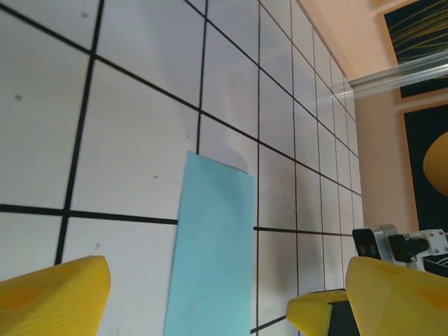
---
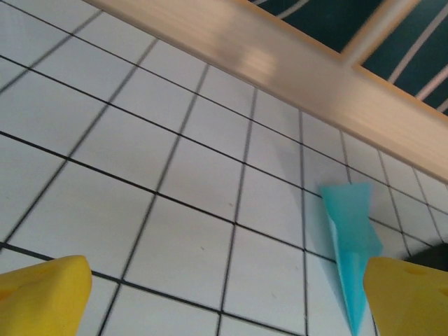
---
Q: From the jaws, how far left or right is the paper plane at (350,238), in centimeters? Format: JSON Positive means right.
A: {"right_cm": 17.0}
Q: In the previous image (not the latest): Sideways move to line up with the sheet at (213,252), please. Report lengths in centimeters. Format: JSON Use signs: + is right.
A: {"right_cm": -1.0}
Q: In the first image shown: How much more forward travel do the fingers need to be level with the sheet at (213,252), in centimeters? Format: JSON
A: {"answer_cm": 11.6}
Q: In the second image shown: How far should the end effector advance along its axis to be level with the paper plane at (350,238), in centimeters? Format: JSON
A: {"answer_cm": 22.4}
